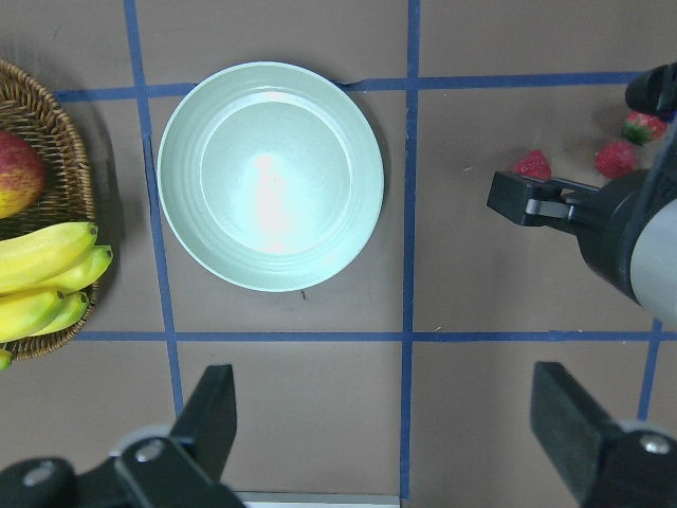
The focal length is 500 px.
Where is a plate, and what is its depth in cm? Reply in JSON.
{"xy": [271, 166], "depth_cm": 44.1}
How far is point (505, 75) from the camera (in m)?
0.42
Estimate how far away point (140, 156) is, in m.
0.45
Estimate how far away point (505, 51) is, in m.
0.41
